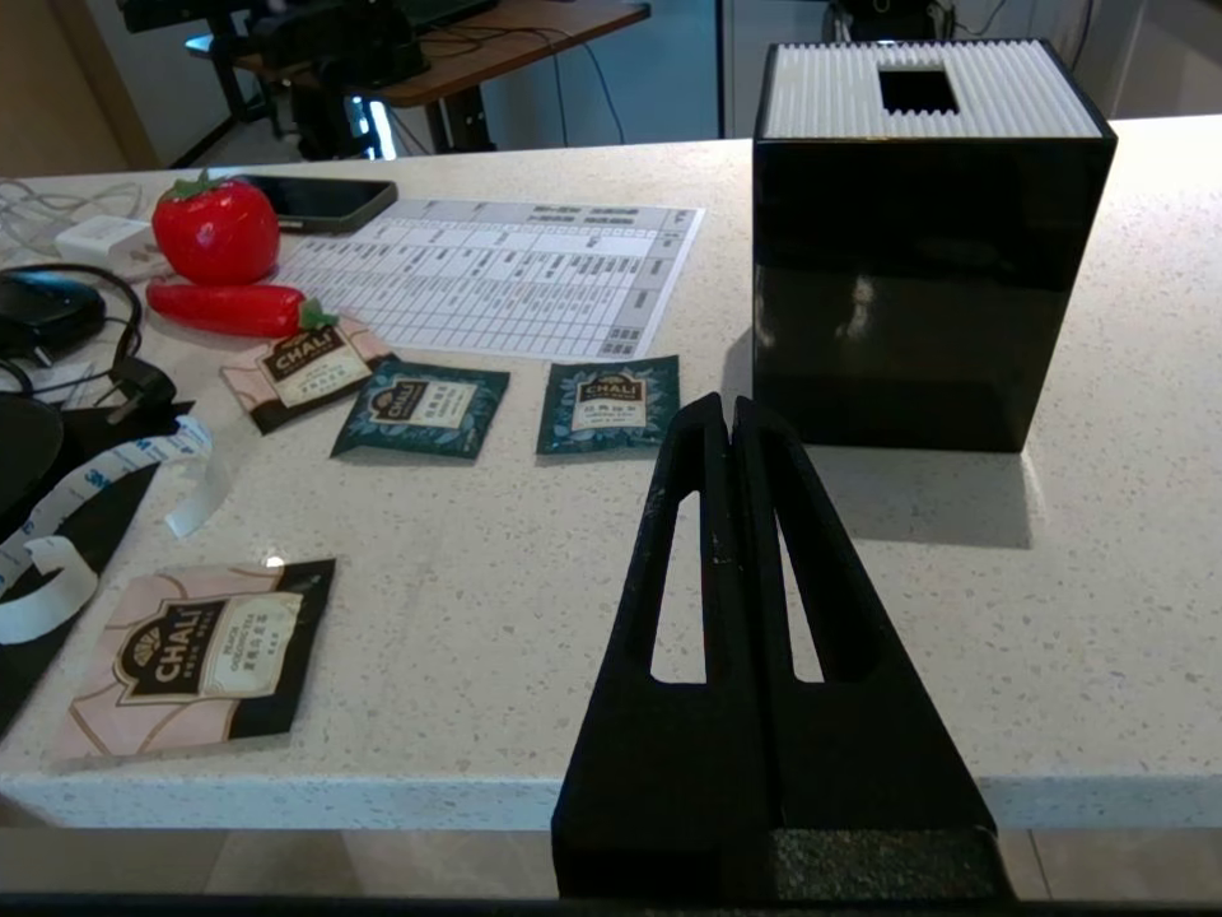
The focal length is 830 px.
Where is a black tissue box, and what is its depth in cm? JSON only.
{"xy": [929, 242], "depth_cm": 33.6}
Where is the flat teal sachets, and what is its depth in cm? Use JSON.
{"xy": [607, 404], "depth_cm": 44.1}
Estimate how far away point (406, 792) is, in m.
0.297
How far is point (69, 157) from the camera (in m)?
2.570
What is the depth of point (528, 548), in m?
0.374
